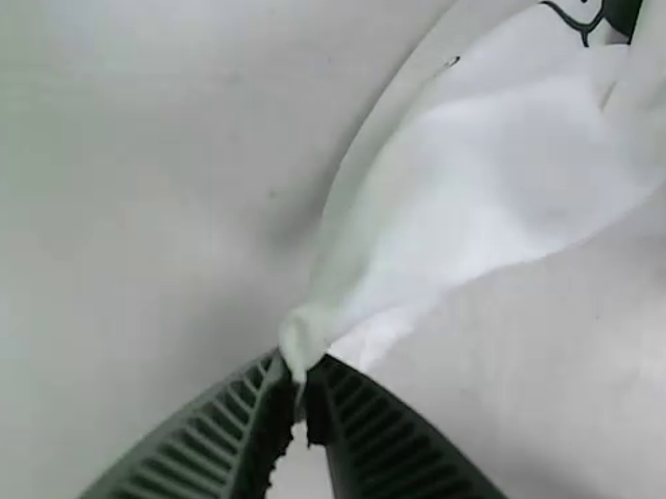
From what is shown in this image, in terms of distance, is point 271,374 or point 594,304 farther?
point 594,304

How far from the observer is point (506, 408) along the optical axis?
25.1 cm

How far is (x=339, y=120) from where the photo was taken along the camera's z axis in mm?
240

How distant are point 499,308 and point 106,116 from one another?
181 millimetres

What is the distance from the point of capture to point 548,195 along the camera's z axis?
197 millimetres

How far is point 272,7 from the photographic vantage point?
0.237 meters

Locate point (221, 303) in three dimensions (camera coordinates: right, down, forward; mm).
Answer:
(-49, 24, 265)

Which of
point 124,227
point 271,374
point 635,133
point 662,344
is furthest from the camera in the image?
point 124,227

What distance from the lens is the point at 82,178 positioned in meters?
0.265

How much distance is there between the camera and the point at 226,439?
0.099 m

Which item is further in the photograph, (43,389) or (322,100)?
(43,389)

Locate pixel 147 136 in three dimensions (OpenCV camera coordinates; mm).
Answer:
(-78, -48, 256)

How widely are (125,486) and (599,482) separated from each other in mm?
221

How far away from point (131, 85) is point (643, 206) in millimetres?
207

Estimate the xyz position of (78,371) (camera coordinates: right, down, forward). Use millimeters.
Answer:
(-119, 57, 285)

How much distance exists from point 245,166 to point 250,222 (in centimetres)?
2.4

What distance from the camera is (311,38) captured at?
0.236 metres

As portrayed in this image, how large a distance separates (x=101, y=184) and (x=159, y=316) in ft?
0.206

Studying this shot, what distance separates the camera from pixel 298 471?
0.274 metres

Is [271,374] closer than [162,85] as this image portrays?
Yes

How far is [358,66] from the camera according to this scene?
0.770 feet

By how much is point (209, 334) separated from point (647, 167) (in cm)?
18.4

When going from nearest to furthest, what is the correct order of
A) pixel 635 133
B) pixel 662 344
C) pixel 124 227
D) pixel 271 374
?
1. pixel 271 374
2. pixel 635 133
3. pixel 662 344
4. pixel 124 227
